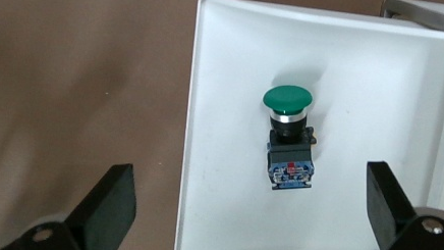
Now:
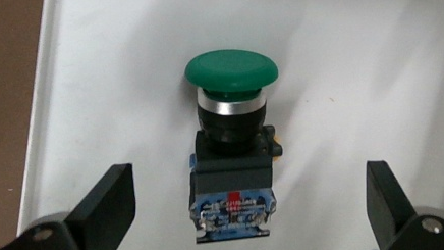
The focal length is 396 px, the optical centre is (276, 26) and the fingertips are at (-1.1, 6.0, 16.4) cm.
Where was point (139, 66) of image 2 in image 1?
[239, 95]
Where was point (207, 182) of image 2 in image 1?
[276, 157]
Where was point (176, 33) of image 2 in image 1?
[257, 77]
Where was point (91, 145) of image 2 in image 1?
[214, 137]
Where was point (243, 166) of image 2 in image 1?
[295, 148]
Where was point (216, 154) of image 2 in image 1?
[281, 142]
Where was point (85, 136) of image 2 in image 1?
[211, 132]
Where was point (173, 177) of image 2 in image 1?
[258, 154]
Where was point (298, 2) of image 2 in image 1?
[325, 58]
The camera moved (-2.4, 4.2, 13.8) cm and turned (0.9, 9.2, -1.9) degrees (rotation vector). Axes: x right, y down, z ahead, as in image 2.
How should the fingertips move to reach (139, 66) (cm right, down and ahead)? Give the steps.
In image 1: (239, 95)
Lens distortion: small
Corrected for the turn = (239, 95) rotated by (-0.9, -9.2, 1.9) degrees = (171, 101)
Shift in y = 101 - 66 = 35 px
Pixels from centre = 101 - 26 = 75 px
Depth = (focal length * move down - pixels from centre * move ahead) / shift = (396 * 4.2 - 75 * 13.8) / 35 = (1663.2 - 1035) / 35 = 628.2 / 35 = 17.9 cm
Right of the camera = (x - centre x) * depth / focal length = (139 - 276) * 17.9 / 396 = -6.2 cm
Down from the camera = (y - centre y) * depth / focal length = (66 - 26) * 17.9 / 396 = 1.8 cm
From the fingertips = (right, down, depth) - fingertips = (-6.2, 1.8, 17.9) - (-1.1, 6.0, 16.4) = (-5.1, -4.2, 1.5) cm
Would the fingertips close on that exact spot? no
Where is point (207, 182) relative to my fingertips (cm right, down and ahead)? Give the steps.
In image 1: (276, 157)
Lens distortion: small
Corrected for the turn = (276, 157) rotated by (-0.9, -9.2, 1.9) degrees = (207, 165)
Shift in y = 165 - 182 = -17 px
Pixels from centre = 165 - 26 = 139 px
Depth = (focal length * move down - pixels from centre * move ahead) / shift = (396 * 4.2 - 139 * 13.8) / (-17) = (1663.2 - 1918.2) / (-17) = -255 / (-17) = 15.0 cm
Right of the camera = (x - centre x) * depth / focal length = (207 - 276) * 15.0 / 396 = -2.6 cm
Down from the camera = (y - centre y) * depth / focal length = (182 - 26) * 15.0 / 396 = 5.9 cm
From the fingertips = (right, down, depth) - fingertips = (-2.6, 5.9, 15.0) - (-1.1, 6.0, 16.4) = (-1.5, -0.1, -1.4) cm
Would the fingertips close on that exact spot? yes
